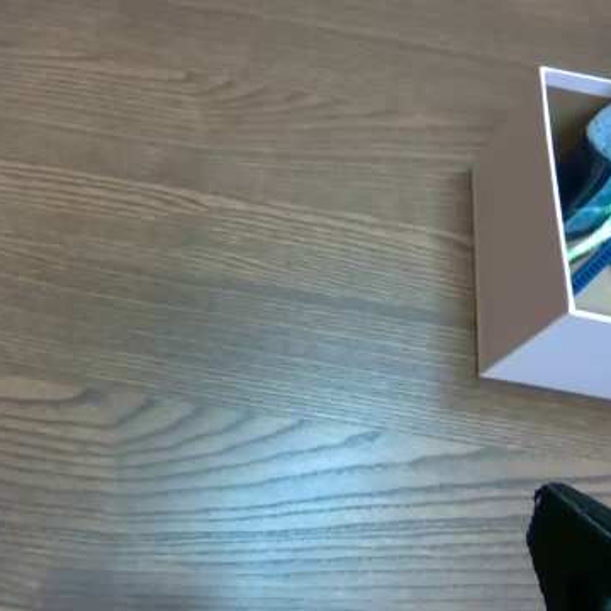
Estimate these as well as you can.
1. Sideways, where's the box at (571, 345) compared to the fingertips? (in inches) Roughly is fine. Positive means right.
7
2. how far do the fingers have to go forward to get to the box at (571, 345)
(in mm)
197
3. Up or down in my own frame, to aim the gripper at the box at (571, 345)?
down
